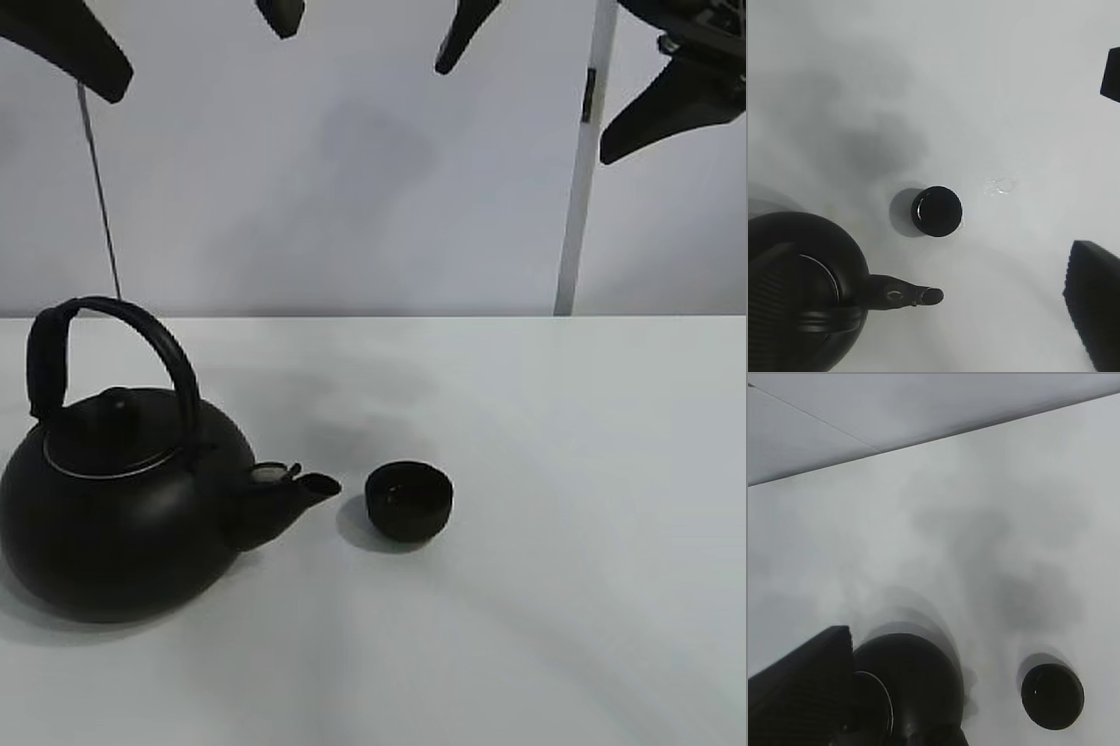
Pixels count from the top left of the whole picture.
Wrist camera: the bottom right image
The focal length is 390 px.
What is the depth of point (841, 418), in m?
0.427
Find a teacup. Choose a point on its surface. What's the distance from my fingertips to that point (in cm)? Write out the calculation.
Where the fingertips would meet: pixel (989, 646), depth ≈ 12.0 cm
Teacup: pixel (1052, 695), depth ≈ 33.2 cm
Forward = object depth - fingertip depth = 33.2 - 12.0 = 21.2 cm
Right of the fingertips ≈ 5.3 cm
Down from the fingertips ≈ 9.6 cm
Total distance = √(forward² + right² + down²) = √(21.2² + 5.3² + 9.6²) = 23.9 cm
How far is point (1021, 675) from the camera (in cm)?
36.1
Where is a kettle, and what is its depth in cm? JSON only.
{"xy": [906, 690], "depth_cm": 31.8}
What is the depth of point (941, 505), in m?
0.433
